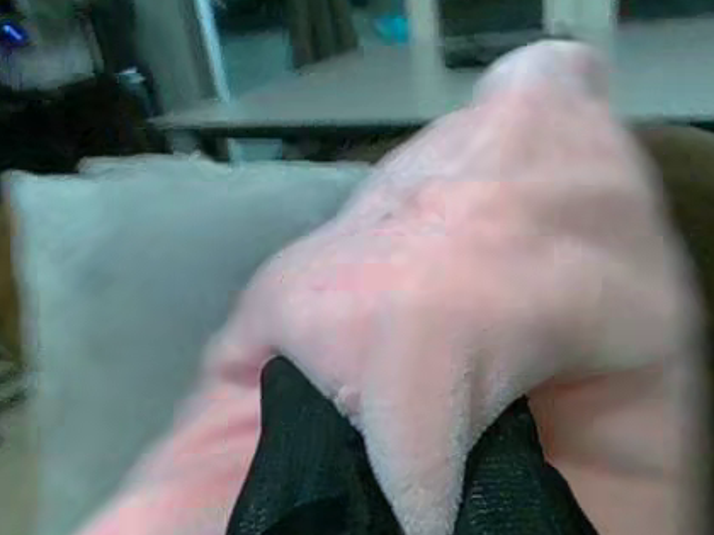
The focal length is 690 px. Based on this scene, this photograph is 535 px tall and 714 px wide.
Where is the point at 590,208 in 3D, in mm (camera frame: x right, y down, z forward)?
(37, -9, 110)

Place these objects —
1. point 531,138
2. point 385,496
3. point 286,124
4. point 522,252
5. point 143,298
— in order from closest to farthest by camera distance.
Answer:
point 385,496 < point 522,252 < point 531,138 < point 143,298 < point 286,124

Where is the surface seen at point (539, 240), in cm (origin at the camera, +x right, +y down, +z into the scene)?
(2.5, -0.4, 9.5)

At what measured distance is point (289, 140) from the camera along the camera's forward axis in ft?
3.062

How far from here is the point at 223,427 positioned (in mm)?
111

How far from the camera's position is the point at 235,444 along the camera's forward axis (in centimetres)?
10.7

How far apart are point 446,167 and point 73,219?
1.289 ft

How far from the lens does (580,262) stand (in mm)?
99

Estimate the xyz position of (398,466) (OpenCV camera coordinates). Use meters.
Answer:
(0.004, 0.018, 0.062)

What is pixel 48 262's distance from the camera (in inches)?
17.47

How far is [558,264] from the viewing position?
0.094 m

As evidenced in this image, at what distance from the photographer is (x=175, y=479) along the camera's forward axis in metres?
0.107

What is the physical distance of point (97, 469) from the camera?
0.439m

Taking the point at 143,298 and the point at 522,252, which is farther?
the point at 143,298

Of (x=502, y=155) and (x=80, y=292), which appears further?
(x=80, y=292)

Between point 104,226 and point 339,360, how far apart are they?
1.330ft

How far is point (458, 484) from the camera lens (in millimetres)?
62

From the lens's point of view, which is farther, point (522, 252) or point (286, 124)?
point (286, 124)

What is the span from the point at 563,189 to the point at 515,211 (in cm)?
1.6

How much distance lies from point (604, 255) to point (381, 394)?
0.055 m

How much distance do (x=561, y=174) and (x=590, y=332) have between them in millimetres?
31

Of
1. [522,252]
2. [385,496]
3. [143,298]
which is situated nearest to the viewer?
[385,496]
